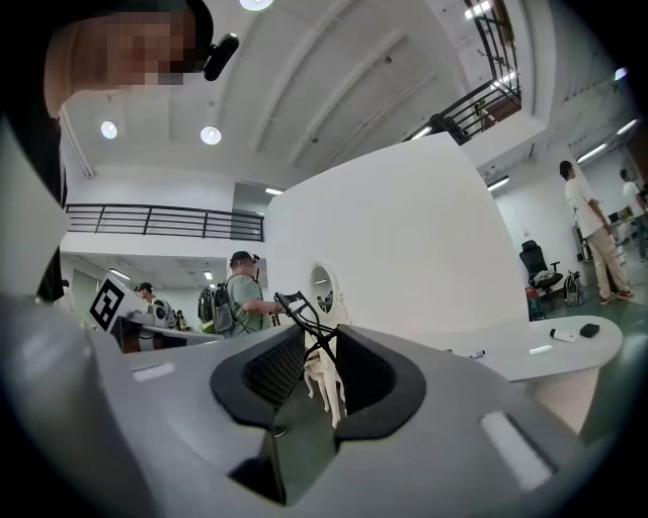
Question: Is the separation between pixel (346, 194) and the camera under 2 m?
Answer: Yes

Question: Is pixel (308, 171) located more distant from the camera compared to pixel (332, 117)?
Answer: Yes

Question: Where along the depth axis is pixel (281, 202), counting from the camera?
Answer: About 3.00 m

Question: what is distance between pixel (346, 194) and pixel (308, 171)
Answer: About 5.03 m

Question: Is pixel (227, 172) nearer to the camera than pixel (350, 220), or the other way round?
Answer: Pixel (350, 220)

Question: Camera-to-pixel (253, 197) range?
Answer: About 4.55 m

